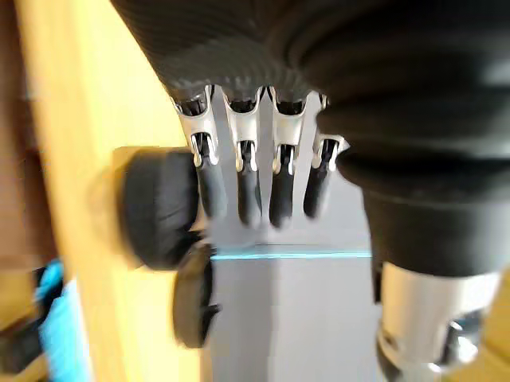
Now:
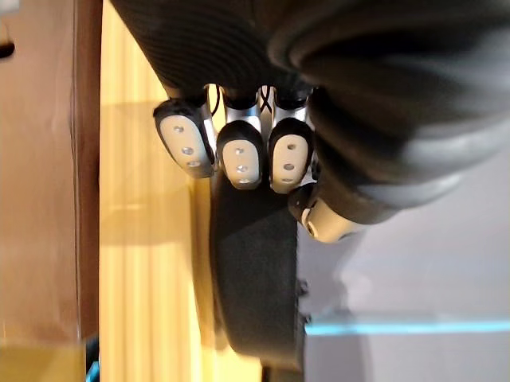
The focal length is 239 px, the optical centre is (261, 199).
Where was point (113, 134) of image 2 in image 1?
[65, 156]
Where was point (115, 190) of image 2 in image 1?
[70, 189]
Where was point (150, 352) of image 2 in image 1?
[98, 268]
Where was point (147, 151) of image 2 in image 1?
[88, 168]
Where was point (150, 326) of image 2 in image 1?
[97, 257]
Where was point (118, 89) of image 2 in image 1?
[66, 128]
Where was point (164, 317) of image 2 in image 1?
[104, 253]
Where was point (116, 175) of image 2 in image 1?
[70, 180]
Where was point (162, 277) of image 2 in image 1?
[102, 235]
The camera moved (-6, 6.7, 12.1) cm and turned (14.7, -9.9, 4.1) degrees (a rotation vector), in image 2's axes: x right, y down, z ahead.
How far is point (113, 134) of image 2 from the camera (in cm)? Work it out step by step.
In image 1: (65, 156)
Lens distortion: small
With the camera's turn undone = (65, 156) rotated by (-14.7, 9.9, -4.1) degrees = (127, 230)
Parallax in y = 230 - 134 = 96 px
Pixels from centre = 230 - 199 = 31 px
Depth = (focal length × move down - pixels from centre × move ahead) / parallax = (239 × 6.7 - 31 × 12.1) / 96 = (1601.3 - 375.1) / 96 = 1226.2 / 96 = 12.8 cm
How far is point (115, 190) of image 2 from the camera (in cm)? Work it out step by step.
In image 1: (70, 189)
Lens distortion: small
With the camera's turn undone = (70, 189) rotated by (-14.7, 9.9, -4.1) degrees = (128, 260)
Parallax in y = 260 - 190 = 70 px
Pixels from centre = 260 - 199 = 61 px
Depth = (focal length × move down - pixels from centre × move ahead) / parallax = (239 × 6.7 - 61 × 12.1) / 70 = (1601.3 - 738.1) / 70 = 863.2 / 70 = 12.3 cm
